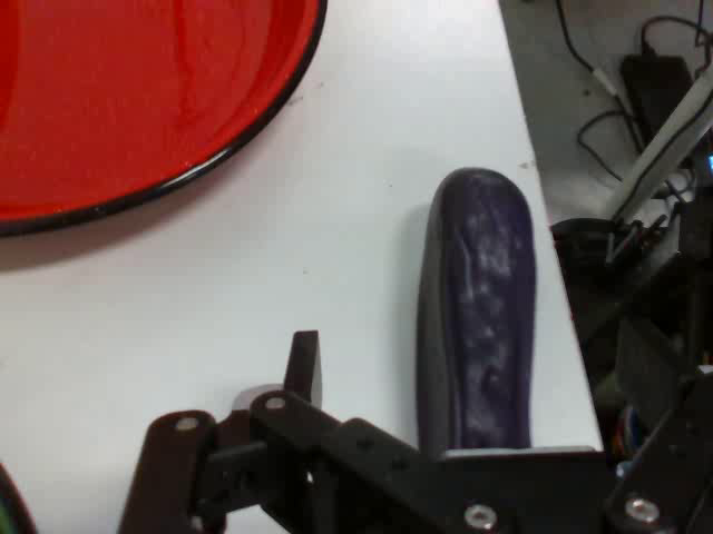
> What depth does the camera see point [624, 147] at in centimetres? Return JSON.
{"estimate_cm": 102.9}
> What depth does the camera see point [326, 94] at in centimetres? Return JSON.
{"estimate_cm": 29.9}
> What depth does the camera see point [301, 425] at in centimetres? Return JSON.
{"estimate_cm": 12.9}
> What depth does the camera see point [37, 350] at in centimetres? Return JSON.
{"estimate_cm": 23.4}
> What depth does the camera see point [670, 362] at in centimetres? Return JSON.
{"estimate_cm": 15.2}
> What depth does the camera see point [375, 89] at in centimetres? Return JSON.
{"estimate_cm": 30.4}
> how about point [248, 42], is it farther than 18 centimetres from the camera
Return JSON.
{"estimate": true}
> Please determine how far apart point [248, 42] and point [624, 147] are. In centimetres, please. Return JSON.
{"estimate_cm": 86.6}
